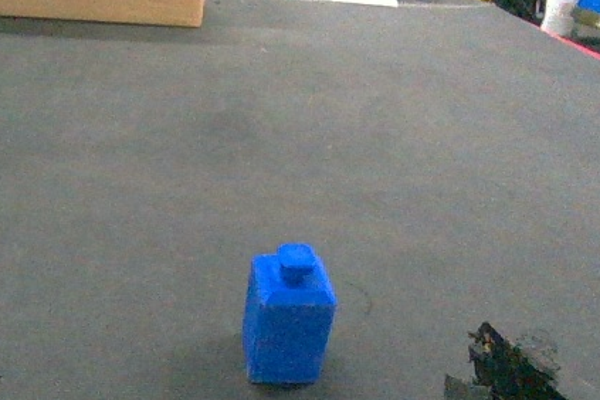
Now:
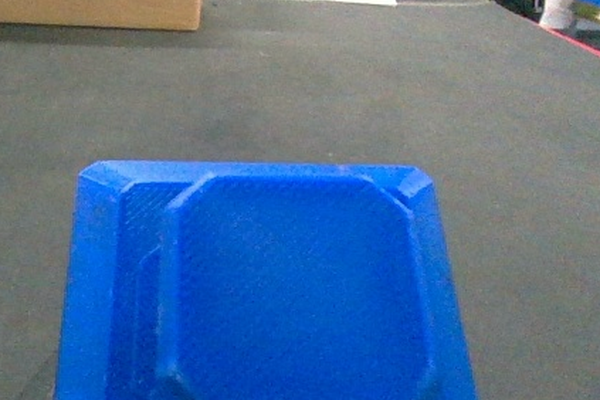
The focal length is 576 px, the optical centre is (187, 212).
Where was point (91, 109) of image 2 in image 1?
[94, 100]
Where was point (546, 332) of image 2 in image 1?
[539, 318]
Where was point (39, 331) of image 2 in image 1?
[40, 308]
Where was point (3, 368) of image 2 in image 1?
[5, 342]
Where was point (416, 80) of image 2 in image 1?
[416, 77]
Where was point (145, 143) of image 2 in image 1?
[147, 133]
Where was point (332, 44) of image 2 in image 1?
[333, 42]
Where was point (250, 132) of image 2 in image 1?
[251, 124]
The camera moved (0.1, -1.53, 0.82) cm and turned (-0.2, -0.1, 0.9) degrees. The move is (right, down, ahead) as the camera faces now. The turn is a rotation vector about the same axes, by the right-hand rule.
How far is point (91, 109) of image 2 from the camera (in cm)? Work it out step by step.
Match in image 1: (94, 100)
Lens distortion: small
Without the rotation = (94, 100) rotated by (0.2, 0.1, -0.9) degrees = (93, 99)
Parallax in y = 99 - 109 = -10 px
Pixels from centre = 99 - 212 = -113 px
Depth = (focal length * move down - pixels from centre * move ahead) / parallax = (576 * (-1.53) - (-113) * 0.82) / (-10) = (-881.28 - (-92.66)) / (-10) = -788.62 / (-10) = 78.9 cm
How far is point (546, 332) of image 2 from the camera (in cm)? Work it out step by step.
Match in image 1: (539, 318)
Lens distortion: small
Without the rotation = (539, 318) rotated by (0.2, 0.1, -0.9) degrees = (542, 310)
Parallax in y = 310 - 332 = -22 px
Pixels from centre = 310 - 212 = 98 px
Depth = (focal length * move down - pixels from centre * move ahead) / parallax = (576 * (-1.53) - 98 * 0.82) / (-22) = (-881.28 - 80.36) / (-22) = -961.64 / (-22) = 43.7 cm
